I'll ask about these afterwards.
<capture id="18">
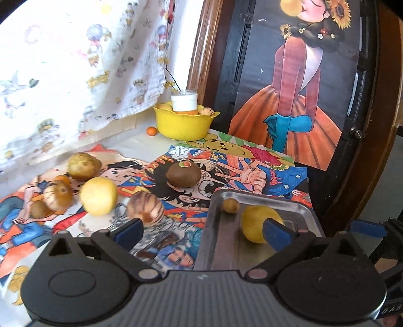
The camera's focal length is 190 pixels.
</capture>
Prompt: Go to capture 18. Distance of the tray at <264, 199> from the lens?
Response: Approximately 34.8 cm

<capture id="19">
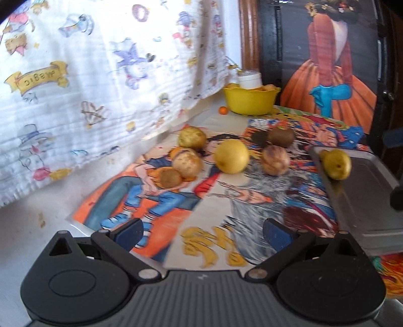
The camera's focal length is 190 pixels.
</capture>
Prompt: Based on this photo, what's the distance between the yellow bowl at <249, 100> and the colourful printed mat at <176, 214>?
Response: Approximately 48.2 cm

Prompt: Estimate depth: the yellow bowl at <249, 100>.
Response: Approximately 56.2 cm

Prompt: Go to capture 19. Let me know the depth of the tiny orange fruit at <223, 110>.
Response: Approximately 63.2 cm

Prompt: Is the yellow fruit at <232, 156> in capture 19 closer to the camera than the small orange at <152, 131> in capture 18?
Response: Yep

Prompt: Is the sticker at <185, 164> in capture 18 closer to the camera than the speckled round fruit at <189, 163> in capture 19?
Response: Nope

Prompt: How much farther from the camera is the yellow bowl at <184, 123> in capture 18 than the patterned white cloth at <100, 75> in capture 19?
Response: 35.6 cm

